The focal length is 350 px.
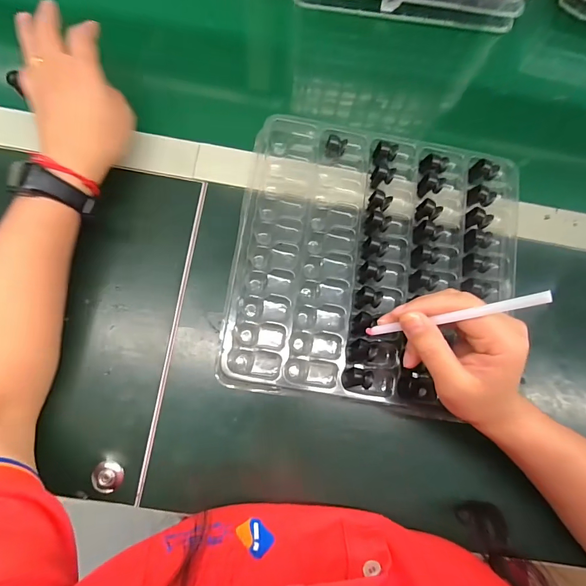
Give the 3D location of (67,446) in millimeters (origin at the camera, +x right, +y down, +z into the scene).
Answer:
(-190, 131, 287)

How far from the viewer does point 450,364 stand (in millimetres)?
227

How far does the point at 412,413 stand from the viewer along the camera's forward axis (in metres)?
0.314

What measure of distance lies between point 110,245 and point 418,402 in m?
0.321

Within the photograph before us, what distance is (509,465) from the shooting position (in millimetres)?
294

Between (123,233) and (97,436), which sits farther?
(123,233)

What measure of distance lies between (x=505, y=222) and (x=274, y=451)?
1.019 feet

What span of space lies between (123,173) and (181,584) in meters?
0.331

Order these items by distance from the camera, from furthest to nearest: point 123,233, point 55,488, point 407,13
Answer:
point 407,13 > point 123,233 > point 55,488

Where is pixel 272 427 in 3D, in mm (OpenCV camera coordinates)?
(-18, 120, 304)

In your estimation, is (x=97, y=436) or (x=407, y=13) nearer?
(x=97, y=436)

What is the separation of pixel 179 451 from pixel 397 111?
55.9cm

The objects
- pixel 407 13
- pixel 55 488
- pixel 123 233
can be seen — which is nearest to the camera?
pixel 55 488

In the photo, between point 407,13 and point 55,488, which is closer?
point 55,488

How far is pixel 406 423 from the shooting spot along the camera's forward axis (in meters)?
0.312

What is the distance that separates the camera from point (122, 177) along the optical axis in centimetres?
34.4

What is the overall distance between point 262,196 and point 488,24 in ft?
1.215

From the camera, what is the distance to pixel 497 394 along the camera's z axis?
233 mm

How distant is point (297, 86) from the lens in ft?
1.833

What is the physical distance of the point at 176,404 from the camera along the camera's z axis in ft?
0.994

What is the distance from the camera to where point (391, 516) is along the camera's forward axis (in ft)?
0.955

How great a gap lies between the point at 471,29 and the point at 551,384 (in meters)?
0.433

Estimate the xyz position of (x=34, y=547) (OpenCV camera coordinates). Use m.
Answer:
(-0.139, 0.137, 0.178)
